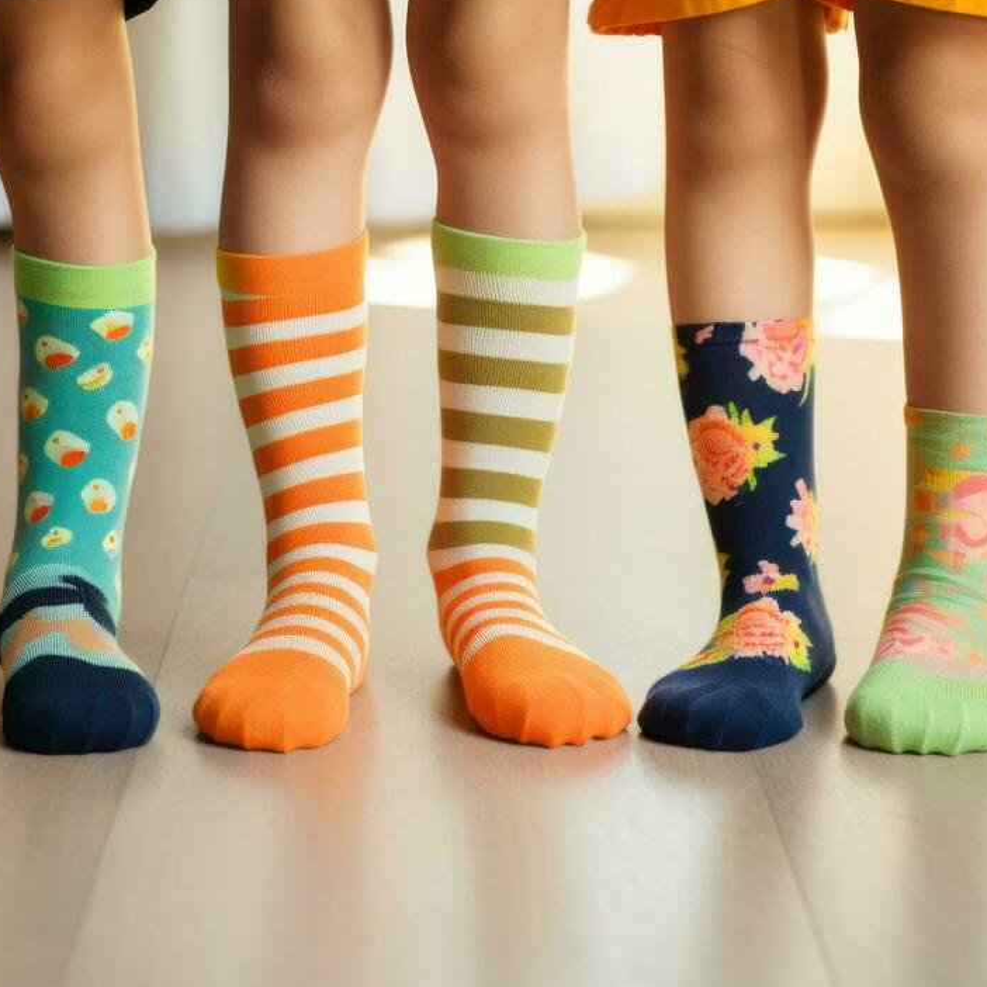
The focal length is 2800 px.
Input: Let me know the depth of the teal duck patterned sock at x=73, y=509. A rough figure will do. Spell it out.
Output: one hundred thirty centimetres
